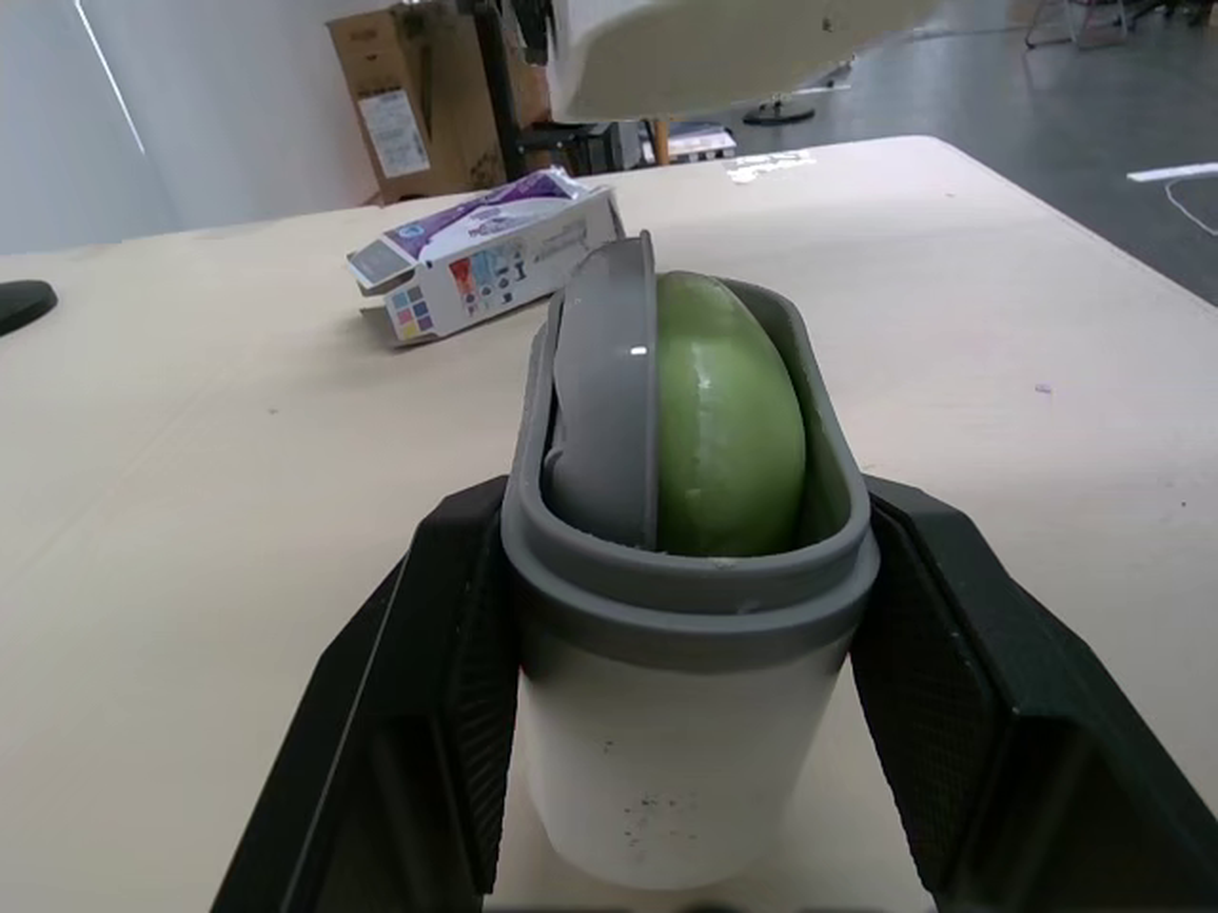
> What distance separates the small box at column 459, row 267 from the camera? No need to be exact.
12 inches
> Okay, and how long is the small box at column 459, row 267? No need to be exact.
4 inches
